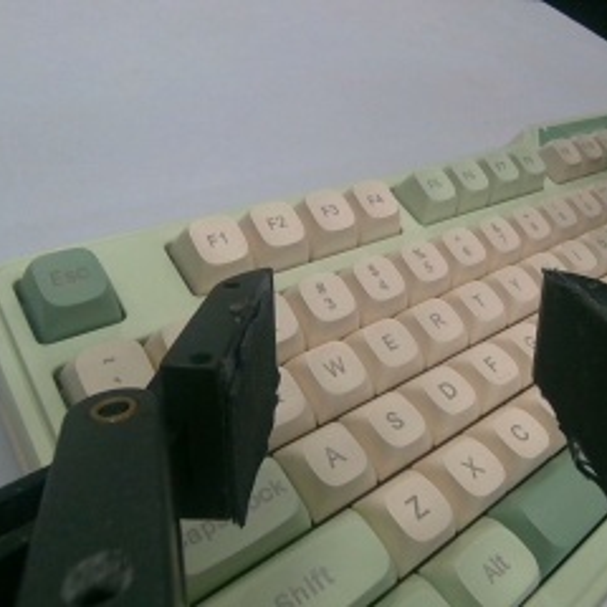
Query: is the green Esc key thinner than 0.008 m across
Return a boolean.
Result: False
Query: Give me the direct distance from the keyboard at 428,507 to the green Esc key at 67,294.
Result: 0.092 m
